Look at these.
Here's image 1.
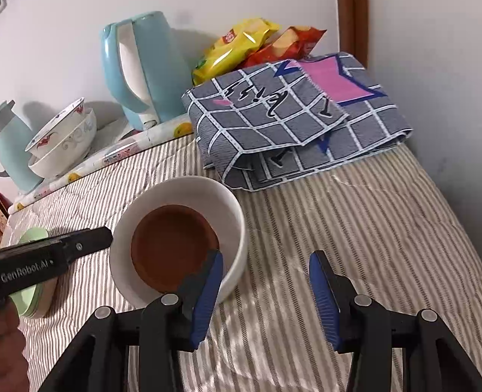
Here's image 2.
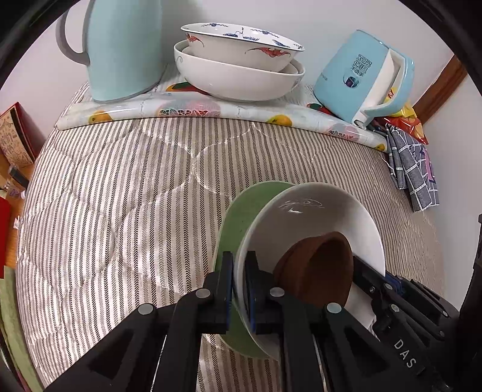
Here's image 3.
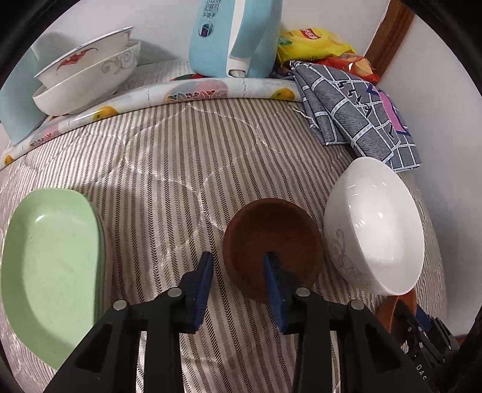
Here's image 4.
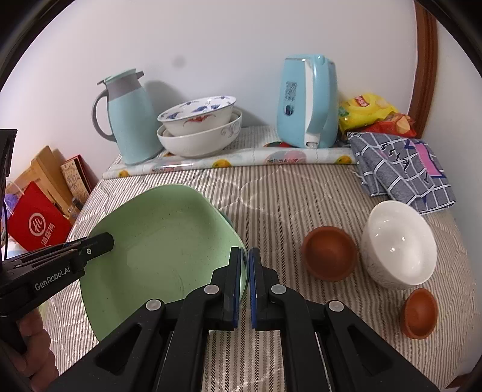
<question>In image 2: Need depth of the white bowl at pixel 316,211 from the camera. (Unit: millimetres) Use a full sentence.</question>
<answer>From the lens, the white bowl at pixel 316,211 is about 133mm away.</answer>
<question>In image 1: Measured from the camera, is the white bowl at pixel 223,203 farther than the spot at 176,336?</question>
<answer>Yes</answer>
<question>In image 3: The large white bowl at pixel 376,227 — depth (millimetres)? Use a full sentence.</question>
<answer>The large white bowl at pixel 376,227 sits 156mm from the camera.</answer>
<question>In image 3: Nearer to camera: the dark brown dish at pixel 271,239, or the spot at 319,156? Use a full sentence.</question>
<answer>Between the dark brown dish at pixel 271,239 and the spot at 319,156, the one closer to the camera is the dark brown dish at pixel 271,239.</answer>
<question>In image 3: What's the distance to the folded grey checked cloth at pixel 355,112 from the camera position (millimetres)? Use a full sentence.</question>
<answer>The folded grey checked cloth at pixel 355,112 appears at a camera distance of 166mm.</answer>
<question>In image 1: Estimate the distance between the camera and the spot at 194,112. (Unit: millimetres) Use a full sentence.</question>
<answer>The camera is separated from the spot at 194,112 by 278mm.</answer>
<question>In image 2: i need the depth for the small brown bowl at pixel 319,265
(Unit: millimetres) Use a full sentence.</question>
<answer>In camera coordinates, the small brown bowl at pixel 319,265 has a depth of 120mm.</answer>
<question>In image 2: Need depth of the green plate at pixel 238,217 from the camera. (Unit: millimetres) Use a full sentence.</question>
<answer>Judging by eye, the green plate at pixel 238,217 is 144mm from the camera.</answer>
